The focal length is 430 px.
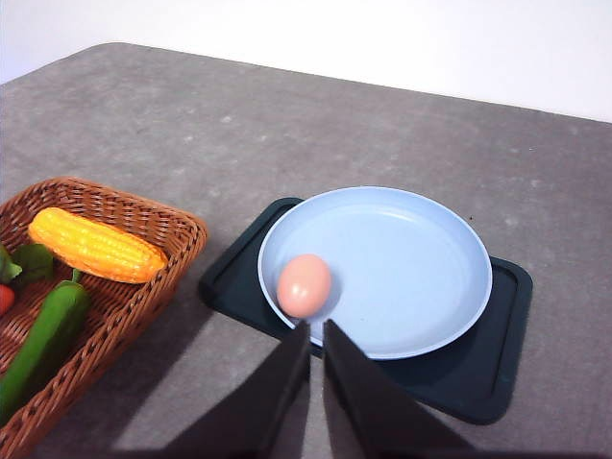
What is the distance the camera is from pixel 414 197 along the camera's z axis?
43.5cm

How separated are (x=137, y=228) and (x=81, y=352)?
147 millimetres

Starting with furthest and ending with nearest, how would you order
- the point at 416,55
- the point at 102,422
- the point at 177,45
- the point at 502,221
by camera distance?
the point at 177,45, the point at 416,55, the point at 502,221, the point at 102,422

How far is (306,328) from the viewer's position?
0.12 metres

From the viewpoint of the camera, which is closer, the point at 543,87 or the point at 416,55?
the point at 543,87

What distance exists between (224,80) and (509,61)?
0.45 metres

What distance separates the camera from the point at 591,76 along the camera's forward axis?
1.928ft

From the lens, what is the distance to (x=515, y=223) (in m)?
0.46

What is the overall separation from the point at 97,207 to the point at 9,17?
0.91 meters

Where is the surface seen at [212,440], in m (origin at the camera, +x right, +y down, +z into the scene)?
(-0.014, 0.033, 0.068)

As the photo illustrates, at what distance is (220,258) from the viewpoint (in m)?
0.41

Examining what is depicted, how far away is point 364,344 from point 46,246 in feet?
0.93

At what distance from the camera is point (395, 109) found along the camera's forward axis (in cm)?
65.7

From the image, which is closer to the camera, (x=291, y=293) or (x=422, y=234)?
(x=291, y=293)

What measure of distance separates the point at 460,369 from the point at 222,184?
1.088 ft

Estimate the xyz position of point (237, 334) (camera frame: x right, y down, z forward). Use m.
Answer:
(-0.056, 0.087, 0.360)

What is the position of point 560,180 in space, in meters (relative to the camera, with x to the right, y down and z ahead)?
(0.300, -0.058, 0.509)

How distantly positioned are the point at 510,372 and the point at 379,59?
1.778 ft

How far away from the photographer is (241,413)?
75mm

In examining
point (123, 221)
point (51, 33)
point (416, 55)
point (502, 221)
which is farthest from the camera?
point (51, 33)

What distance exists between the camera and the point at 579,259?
413 mm

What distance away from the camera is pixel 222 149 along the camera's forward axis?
1.912 ft

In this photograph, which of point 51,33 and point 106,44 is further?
point 51,33
